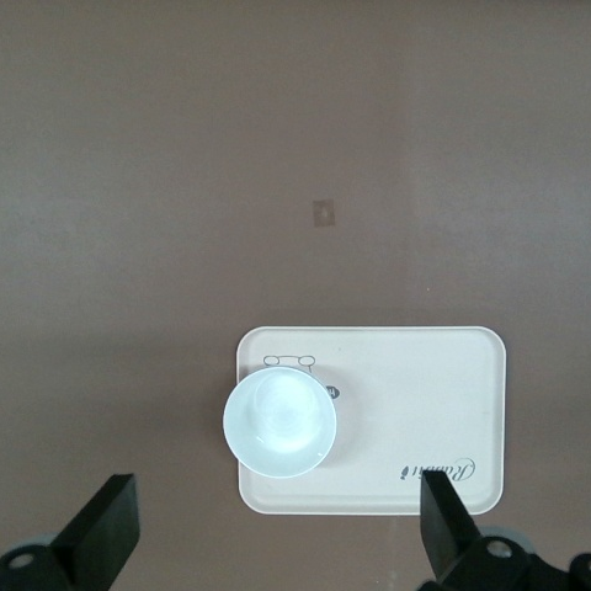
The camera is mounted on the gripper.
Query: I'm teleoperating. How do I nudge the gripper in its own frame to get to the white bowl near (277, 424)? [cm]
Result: You'd move 2.9 cm left, 11.0 cm down and 36.8 cm forward.
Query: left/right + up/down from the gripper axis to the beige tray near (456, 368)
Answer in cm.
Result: Shift 17.6 cm right and 5.0 cm down.
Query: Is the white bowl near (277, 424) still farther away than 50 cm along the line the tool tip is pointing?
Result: No.
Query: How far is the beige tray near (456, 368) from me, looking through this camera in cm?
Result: Somewhere near 54.9 cm.
